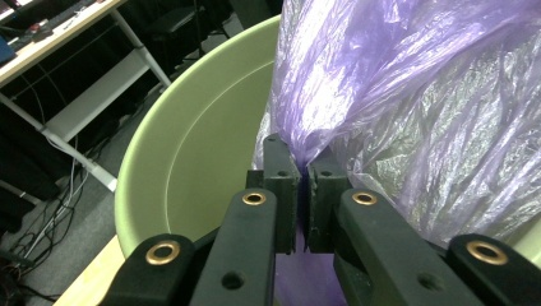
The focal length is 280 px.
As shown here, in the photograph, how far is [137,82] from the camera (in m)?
2.023

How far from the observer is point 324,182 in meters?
0.082

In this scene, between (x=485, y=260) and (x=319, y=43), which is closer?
(x=485, y=260)

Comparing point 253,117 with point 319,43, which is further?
point 253,117

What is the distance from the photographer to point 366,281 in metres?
0.066

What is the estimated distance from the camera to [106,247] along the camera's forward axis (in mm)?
395

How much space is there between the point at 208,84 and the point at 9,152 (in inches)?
74.29

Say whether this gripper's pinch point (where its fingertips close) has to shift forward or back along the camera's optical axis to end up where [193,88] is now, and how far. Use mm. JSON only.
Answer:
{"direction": "forward", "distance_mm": 95}

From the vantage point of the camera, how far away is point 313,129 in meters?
0.098

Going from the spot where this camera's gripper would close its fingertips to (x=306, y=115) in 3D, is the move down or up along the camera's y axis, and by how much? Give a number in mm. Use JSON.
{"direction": "up", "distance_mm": 21}

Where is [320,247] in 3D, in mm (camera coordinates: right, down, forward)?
(16, 29, 85)

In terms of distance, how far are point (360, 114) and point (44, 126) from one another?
1819 millimetres

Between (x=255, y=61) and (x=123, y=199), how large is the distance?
0.486ft

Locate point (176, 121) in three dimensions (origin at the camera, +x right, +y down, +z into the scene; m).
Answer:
(-0.067, -0.022, 0.198)

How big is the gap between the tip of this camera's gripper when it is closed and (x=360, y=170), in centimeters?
2.8

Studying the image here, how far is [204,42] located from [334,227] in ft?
7.691

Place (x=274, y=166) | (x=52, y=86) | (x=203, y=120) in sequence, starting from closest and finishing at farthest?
(x=274, y=166), (x=203, y=120), (x=52, y=86)

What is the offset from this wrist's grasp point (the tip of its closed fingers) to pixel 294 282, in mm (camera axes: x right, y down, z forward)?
(-1, 38, -16)

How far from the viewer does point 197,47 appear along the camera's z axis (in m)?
2.124

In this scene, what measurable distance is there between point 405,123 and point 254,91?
14.9cm

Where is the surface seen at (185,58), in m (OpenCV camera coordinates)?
(-0.647, -0.726, 2.106)

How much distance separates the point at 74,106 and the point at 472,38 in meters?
1.982

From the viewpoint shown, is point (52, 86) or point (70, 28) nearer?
point (70, 28)

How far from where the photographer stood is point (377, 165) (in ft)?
0.373

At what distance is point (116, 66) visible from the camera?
180.4 cm

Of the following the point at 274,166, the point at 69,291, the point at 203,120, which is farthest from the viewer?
the point at 69,291

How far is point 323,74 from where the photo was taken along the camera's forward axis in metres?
0.107
